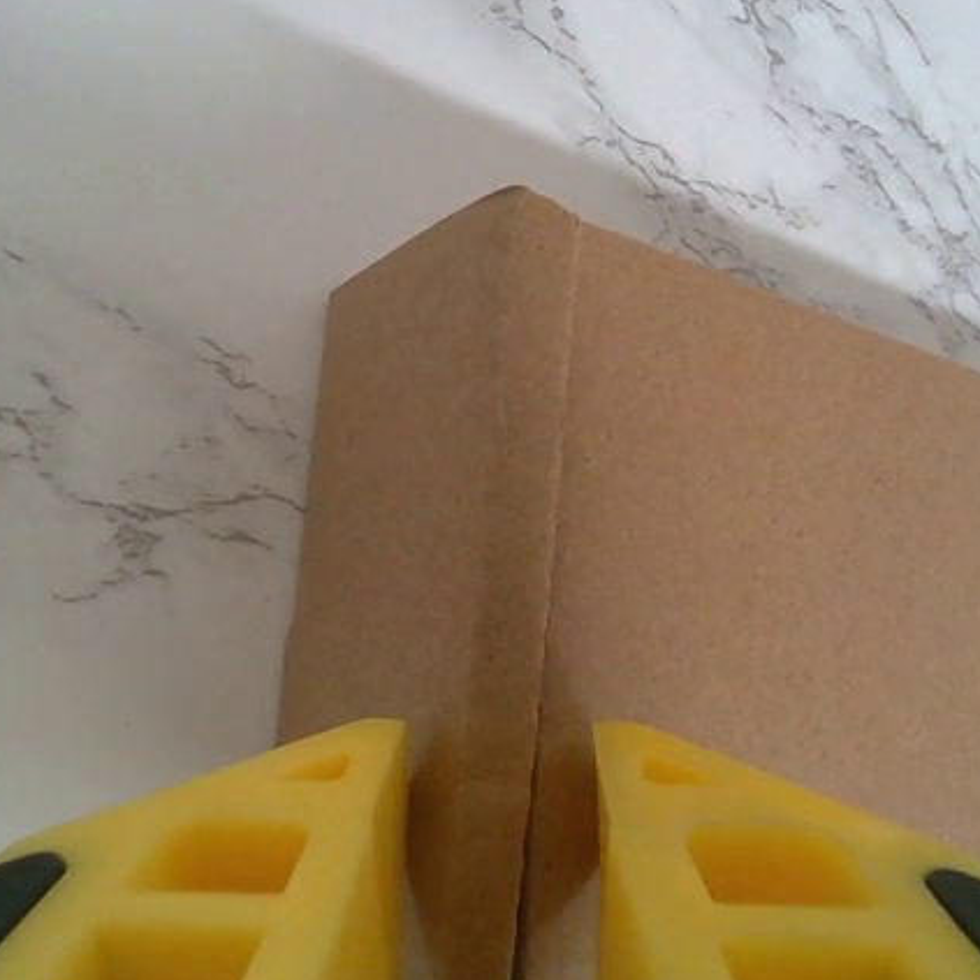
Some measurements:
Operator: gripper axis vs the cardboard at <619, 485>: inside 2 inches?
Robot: Yes
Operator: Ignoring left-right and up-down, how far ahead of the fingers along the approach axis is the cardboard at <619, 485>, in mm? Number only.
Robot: 19
